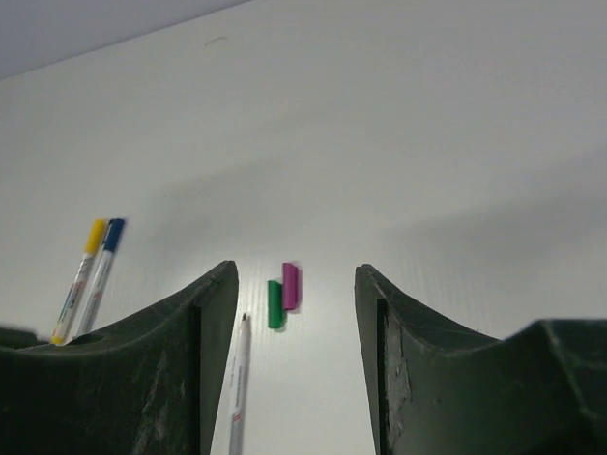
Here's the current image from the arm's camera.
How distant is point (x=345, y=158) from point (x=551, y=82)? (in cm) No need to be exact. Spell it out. Twenty centimetres.
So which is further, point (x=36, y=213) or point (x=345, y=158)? Point (x=36, y=213).
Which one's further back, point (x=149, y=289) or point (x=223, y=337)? Point (x=149, y=289).
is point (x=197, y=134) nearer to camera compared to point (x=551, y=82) Nope.
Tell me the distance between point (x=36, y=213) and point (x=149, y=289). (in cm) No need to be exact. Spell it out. Twenty-four centimetres.
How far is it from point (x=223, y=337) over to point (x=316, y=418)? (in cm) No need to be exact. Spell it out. Twenty centimetres.
